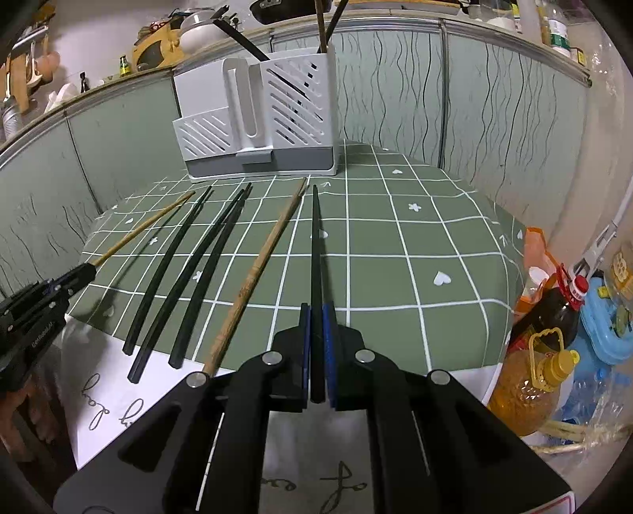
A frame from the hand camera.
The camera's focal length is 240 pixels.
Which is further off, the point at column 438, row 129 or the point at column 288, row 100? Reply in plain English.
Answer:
The point at column 438, row 129 is more distant.
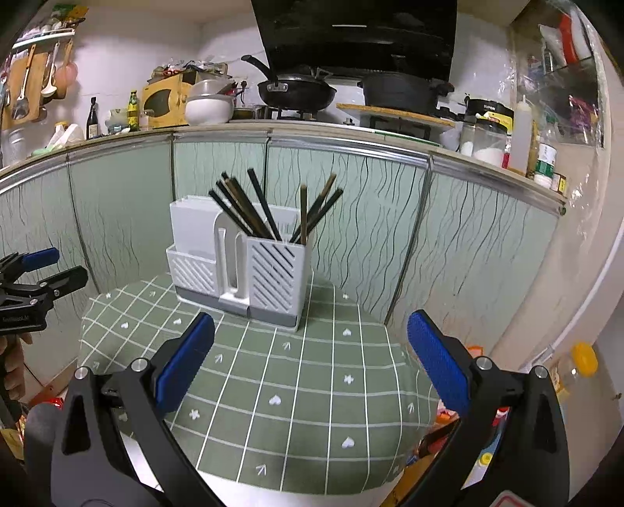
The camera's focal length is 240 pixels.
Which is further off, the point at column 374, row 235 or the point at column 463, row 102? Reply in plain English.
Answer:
The point at column 463, row 102 is more distant.
